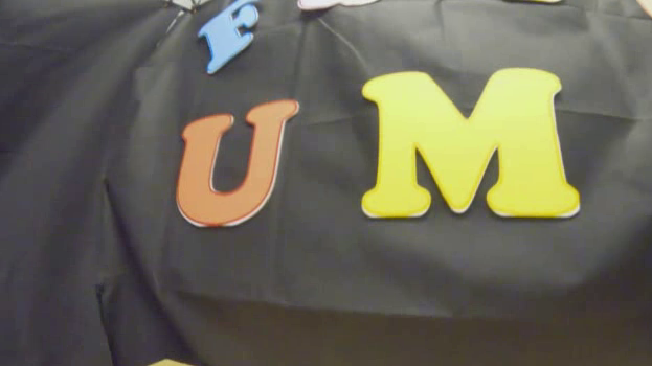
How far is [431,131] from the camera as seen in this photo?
22.14 inches

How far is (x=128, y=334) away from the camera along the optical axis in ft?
2.30

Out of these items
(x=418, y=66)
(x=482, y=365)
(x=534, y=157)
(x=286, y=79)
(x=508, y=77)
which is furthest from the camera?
(x=286, y=79)

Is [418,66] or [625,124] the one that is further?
[418,66]

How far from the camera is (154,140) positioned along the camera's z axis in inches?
33.18

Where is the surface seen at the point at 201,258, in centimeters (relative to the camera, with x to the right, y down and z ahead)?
(-26.6, 16.5, 65.6)

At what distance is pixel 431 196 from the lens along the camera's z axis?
528 mm

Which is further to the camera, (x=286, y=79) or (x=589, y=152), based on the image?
(x=286, y=79)

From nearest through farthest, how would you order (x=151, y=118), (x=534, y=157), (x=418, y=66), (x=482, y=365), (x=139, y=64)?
(x=482, y=365), (x=534, y=157), (x=418, y=66), (x=151, y=118), (x=139, y=64)

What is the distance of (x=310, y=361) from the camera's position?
1.642 feet

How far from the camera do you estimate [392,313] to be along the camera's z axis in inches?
18.67

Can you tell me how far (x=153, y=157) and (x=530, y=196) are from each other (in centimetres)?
87.0

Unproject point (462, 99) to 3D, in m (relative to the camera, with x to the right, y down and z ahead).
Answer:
(0.234, -0.185, 0.561)

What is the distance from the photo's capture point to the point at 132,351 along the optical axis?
2.243ft

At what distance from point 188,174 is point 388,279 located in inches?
21.33

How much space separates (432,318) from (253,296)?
12.77 inches

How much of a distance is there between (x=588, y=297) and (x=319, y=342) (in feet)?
1.51

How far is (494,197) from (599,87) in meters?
0.36

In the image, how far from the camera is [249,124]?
29.04 inches

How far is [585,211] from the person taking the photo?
1.360 ft

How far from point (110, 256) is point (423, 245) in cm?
81.3

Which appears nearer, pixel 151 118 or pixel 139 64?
pixel 151 118

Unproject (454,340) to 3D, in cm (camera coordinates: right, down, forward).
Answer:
(19.8, 27.0, 43.4)
